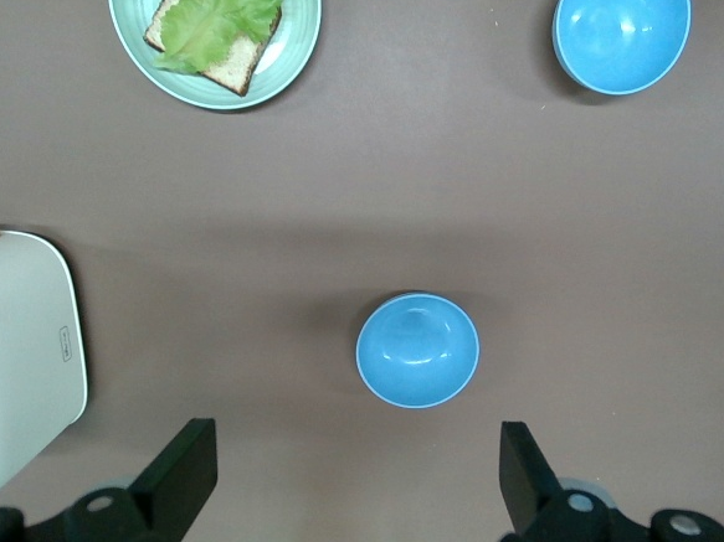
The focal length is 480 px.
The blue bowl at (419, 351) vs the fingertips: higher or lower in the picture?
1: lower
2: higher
2: higher
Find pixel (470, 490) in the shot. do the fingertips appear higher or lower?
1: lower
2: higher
2: higher
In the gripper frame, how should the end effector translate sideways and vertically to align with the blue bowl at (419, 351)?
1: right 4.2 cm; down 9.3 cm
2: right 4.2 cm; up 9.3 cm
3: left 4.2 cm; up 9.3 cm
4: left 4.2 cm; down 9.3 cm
1: right 4.2 cm; down 9.3 cm
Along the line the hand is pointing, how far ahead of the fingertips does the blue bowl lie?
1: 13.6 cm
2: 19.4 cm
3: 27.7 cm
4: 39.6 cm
4: 39.6 cm
